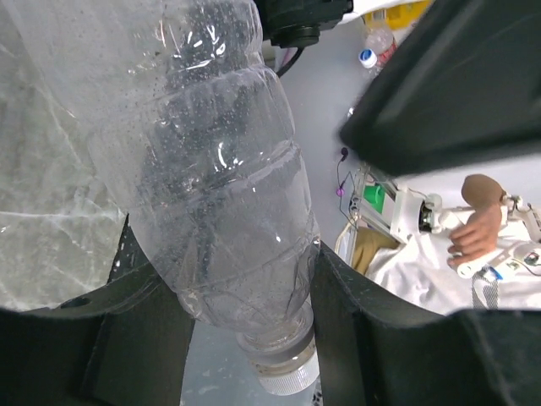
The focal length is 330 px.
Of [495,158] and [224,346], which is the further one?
[224,346]

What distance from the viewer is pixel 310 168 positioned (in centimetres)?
57.7

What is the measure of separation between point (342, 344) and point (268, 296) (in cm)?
2.9

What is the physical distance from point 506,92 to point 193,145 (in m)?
0.062

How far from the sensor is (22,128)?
0.241 metres

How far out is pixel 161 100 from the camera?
0.244 ft

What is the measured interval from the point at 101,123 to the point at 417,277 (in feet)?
4.002

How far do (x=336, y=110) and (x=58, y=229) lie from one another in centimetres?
52.1

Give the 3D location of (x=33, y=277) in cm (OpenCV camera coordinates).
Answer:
(-18.3, 5.6, 25.4)

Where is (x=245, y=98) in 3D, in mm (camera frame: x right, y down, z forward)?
(-6, -26, 82)

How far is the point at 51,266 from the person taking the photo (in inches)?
10.38

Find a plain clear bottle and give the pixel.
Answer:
(215, 169)

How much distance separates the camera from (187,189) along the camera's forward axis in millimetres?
79

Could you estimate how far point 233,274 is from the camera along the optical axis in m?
0.088

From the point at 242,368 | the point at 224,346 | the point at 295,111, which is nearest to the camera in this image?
the point at 224,346

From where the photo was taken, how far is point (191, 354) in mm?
390

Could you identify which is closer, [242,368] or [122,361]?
[122,361]

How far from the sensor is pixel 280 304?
0.324 feet
